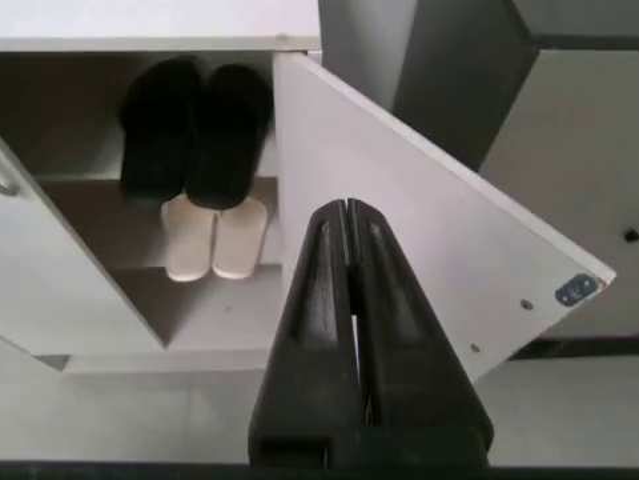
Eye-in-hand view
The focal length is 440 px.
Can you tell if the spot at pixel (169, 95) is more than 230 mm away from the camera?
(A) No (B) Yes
B
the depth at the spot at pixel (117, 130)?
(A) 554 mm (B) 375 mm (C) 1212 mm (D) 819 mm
A
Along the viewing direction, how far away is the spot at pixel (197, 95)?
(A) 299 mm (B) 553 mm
B
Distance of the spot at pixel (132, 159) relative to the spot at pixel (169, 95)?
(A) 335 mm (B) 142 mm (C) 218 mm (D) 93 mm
D
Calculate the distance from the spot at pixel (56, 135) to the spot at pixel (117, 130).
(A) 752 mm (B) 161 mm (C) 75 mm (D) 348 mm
C
